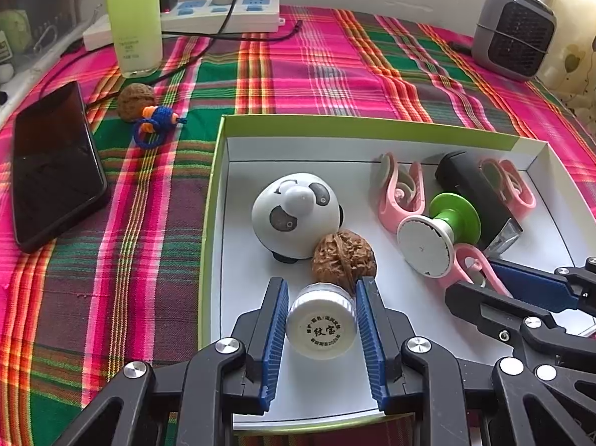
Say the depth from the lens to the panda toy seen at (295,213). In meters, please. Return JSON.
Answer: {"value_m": 0.139}
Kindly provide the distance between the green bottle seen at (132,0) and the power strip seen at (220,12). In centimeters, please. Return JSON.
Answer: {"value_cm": 12.7}
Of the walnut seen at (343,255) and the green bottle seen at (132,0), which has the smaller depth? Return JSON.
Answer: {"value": "walnut"}
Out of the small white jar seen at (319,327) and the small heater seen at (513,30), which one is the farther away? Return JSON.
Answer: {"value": "small heater"}
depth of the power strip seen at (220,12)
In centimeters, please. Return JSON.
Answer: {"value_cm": 28.4}
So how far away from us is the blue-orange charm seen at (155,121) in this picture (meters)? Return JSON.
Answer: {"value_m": 0.170}
